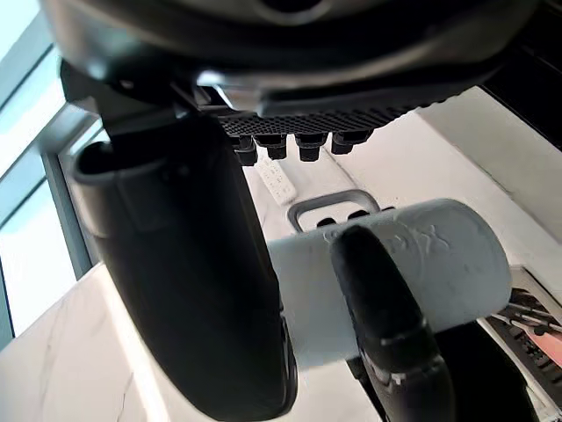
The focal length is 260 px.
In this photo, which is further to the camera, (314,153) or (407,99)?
(314,153)

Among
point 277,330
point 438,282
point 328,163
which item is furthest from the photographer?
point 328,163

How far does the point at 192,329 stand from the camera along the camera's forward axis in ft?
0.182

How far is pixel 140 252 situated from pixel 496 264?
15.2 cm

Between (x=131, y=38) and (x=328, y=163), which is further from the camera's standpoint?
(x=328, y=163)

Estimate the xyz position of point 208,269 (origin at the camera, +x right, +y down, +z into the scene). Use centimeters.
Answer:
(-1.6, 1.1, 5.4)

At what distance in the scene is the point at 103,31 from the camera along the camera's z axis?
0.132ft

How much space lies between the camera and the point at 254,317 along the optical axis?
6.3 cm

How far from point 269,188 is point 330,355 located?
70.7 cm

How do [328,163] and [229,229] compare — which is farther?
[328,163]

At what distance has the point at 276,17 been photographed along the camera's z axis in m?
0.040

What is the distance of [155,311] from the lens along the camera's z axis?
0.052 meters

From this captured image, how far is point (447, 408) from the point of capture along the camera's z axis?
0.081m

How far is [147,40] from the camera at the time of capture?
4.2 centimetres

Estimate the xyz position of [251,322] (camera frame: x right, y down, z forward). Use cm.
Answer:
(-0.8, 2.5, 6.2)

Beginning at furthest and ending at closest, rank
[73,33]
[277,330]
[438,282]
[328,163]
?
[328,163] → [438,282] → [277,330] → [73,33]

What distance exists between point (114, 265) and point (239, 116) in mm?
51

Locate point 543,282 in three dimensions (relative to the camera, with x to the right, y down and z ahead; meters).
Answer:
(0.194, 0.052, 0.198)

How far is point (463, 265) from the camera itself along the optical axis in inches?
5.00

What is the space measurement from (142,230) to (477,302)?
5.76 inches

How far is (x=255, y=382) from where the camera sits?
69 millimetres

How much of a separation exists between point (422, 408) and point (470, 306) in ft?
0.216

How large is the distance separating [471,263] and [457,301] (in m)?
0.019
